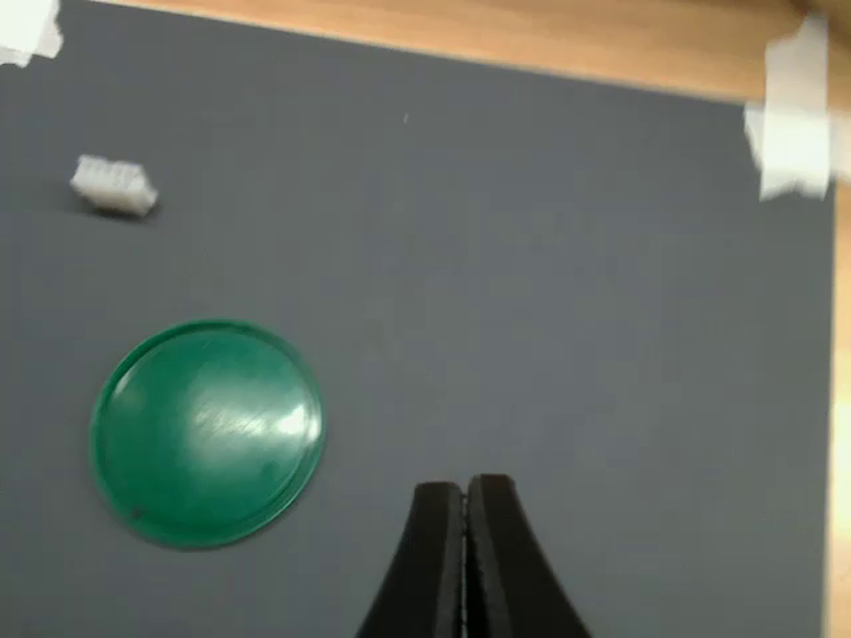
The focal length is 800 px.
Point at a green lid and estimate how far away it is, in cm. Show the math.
Pixel: (206, 433)
Edge pixels: (105, 492), (307, 371)
Size in pixels = √((307 - 105)² + (492 - 371)²) = 235 px
Physical size ≈ 8.9 cm
Distance from the camera = focal length · physical size / size in pixels = 800 · 8.9 / 235 = 30.3 cm
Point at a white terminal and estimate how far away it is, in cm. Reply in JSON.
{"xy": [113, 188], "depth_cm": 33.3}
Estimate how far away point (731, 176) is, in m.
0.367
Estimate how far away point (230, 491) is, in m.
0.315
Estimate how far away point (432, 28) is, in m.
0.387
